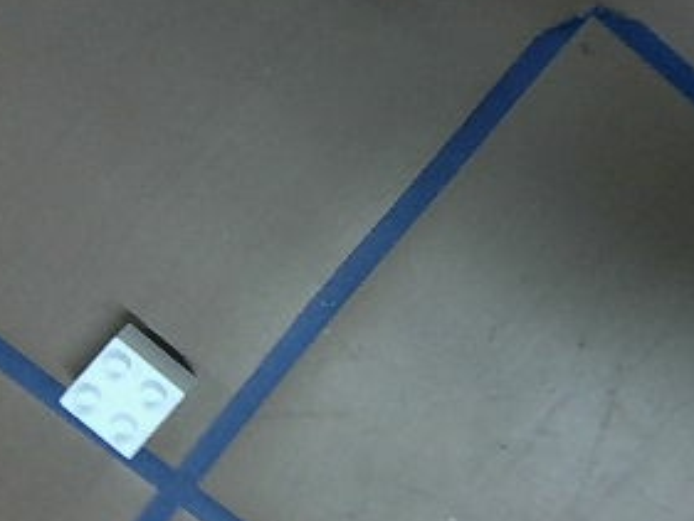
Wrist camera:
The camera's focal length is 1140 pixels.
Question: Is point (500, 80) less than 100 centimeters from the camera?
Answer: yep

Question: Say the depth of point (618, 327). Measure in cm.
Answer: 42.5

Question: Find the depth of point (181, 312). Measure in cm.
Answer: 43.7

Question: please estimate depth for point (186, 53)
Measure in cm.
Answer: 41.5

